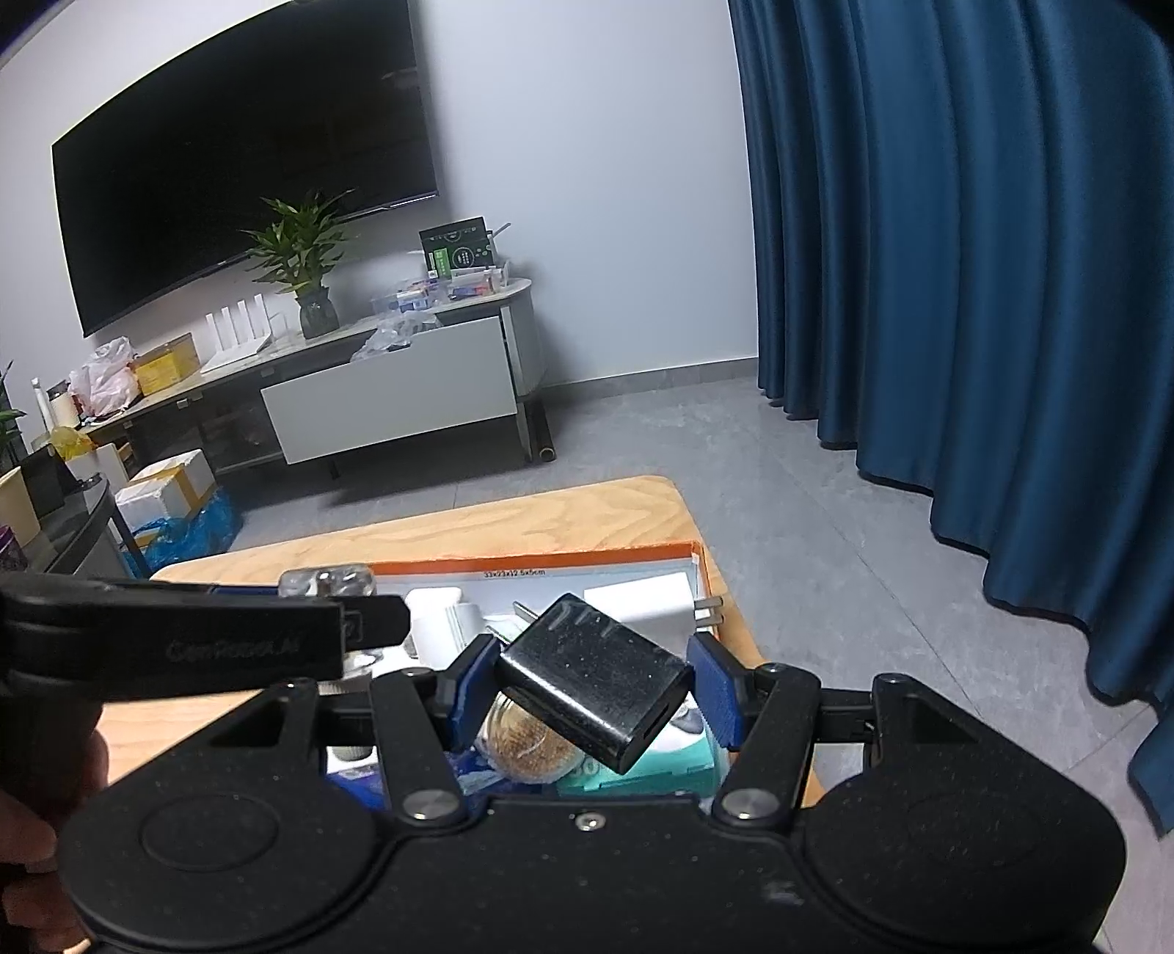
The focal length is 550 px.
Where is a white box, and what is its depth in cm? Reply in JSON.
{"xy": [177, 485], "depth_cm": 109.8}
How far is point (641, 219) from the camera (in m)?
1.447
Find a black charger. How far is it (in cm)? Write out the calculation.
Position in the image: (601, 684)
Edges: (527, 629), (663, 727)
Size in the image = √((663 − 527)² + (727 − 629)²) = 168 px
Physical size ≈ 4.2 cm
Distance = focal length × physical size ÷ size in the image = 550 × 4.2 ÷ 168 = 13.8 cm
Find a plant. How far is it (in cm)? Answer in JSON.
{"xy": [299, 243], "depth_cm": 113.2}
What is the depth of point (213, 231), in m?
1.183
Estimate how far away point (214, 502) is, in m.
1.238
